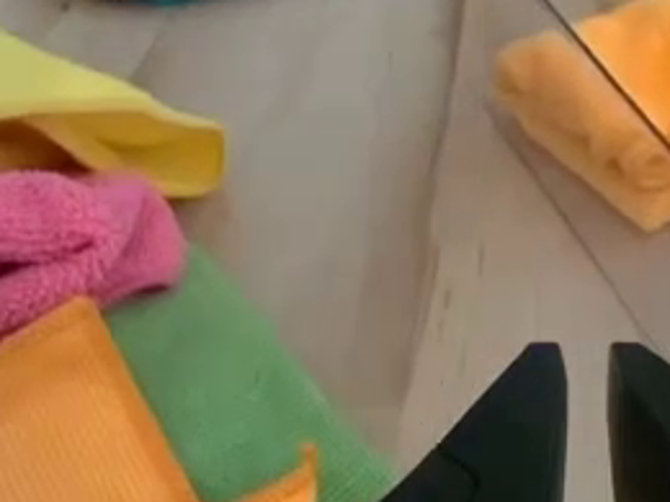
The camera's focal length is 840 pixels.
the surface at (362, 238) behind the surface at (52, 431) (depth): 9.6cm
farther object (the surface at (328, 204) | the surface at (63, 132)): the surface at (328, 204)
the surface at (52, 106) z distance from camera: 27.7cm
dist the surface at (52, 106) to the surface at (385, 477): 15.0cm
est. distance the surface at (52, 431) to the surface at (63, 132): 10.4cm
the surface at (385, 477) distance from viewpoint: 24.2cm
